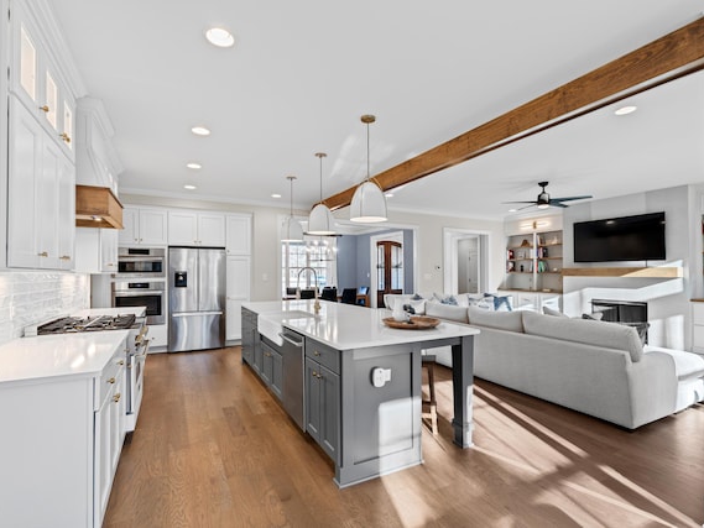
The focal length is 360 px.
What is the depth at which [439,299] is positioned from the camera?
20.4ft

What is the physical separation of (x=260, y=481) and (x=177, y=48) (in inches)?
105

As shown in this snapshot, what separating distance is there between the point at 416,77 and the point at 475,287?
7958mm

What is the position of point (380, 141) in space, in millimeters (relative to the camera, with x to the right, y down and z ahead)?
(288, -1237, 3677)

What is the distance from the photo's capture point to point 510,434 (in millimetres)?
2870

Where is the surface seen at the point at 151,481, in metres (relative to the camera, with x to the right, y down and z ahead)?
(-1.24, 1.35, 2.25)

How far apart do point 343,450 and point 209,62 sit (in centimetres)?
254

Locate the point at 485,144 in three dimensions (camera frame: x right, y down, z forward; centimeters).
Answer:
(118, -106, 322)

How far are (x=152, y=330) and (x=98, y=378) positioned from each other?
4366 mm

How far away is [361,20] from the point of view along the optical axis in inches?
75.5

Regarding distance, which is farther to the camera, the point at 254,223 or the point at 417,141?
the point at 254,223

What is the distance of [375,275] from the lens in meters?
10.7

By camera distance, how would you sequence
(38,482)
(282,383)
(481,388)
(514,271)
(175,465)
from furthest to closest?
1. (514,271)
2. (481,388)
3. (282,383)
4. (175,465)
5. (38,482)

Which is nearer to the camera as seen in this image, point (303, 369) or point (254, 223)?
point (303, 369)

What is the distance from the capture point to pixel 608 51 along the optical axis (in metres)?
2.20

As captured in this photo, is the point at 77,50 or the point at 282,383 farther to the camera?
the point at 282,383

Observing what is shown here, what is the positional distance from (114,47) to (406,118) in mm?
2115

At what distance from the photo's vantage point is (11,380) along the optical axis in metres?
1.45

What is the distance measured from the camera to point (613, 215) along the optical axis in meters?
6.66

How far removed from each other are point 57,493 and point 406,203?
627 cm

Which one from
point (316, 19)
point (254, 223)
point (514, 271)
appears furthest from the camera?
point (514, 271)

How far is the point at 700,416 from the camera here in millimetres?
3189

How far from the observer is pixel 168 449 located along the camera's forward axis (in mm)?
2654
